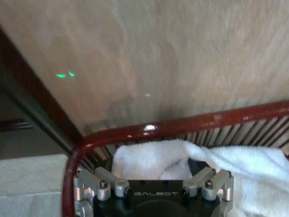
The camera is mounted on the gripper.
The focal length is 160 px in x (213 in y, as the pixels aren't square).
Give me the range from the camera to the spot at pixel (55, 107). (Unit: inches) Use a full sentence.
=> Looking through the camera, the spot at pixel (55, 107) is about 8.8 in away.
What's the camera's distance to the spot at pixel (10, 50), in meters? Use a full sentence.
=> From where the picture was taken, the spot at pixel (10, 50) is about 0.162 m away.
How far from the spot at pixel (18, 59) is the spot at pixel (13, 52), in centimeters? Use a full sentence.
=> Taking depth into account, the spot at pixel (13, 52) and the spot at pixel (18, 59) are 0.7 cm apart.
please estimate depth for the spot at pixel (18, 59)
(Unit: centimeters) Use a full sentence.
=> The depth of the spot at pixel (18, 59) is 16.9 cm.
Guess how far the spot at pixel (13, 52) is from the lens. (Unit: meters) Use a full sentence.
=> Along the camera's viewing axis, the spot at pixel (13, 52) is 0.164 m out.
